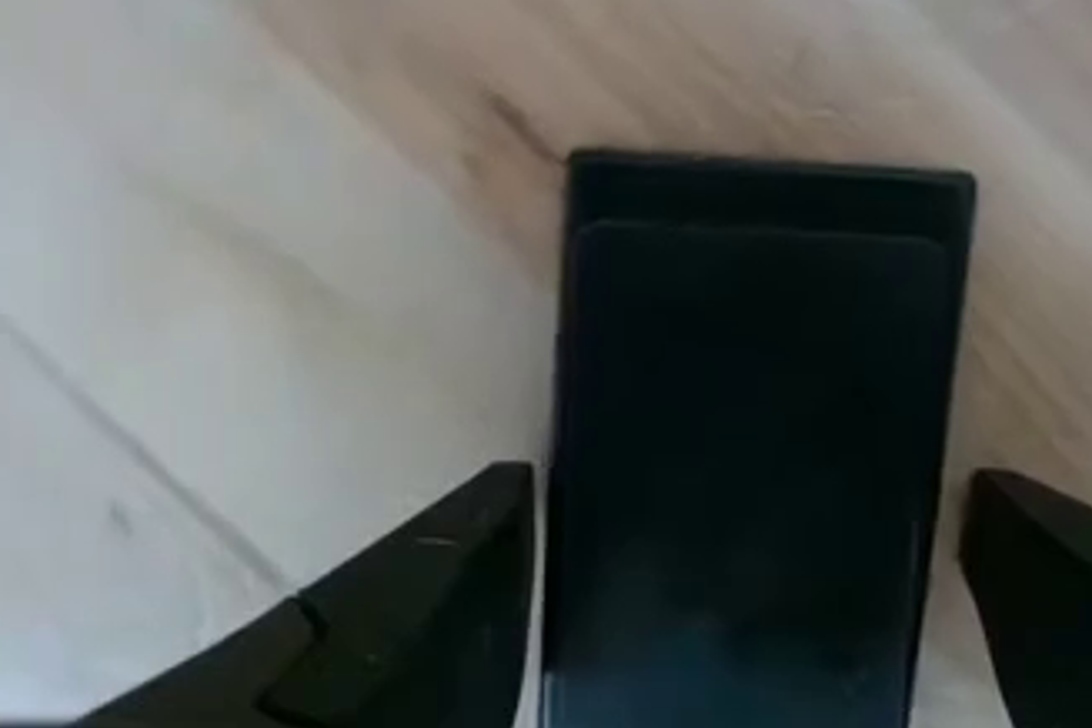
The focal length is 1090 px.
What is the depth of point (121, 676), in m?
0.123
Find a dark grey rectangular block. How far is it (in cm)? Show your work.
Location: (749, 505)
Opposite edges: (550, 467), (935, 507)
Apparent span = √((935 - 550)² + (507 - 467)²) = 387 px
Actual span ≈ 3.7 cm
Depth = focal length × actual span / apparent span = 1090 × 3.7 / 387 = 10.4 cm
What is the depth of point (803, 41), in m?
0.102
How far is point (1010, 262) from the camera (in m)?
0.104
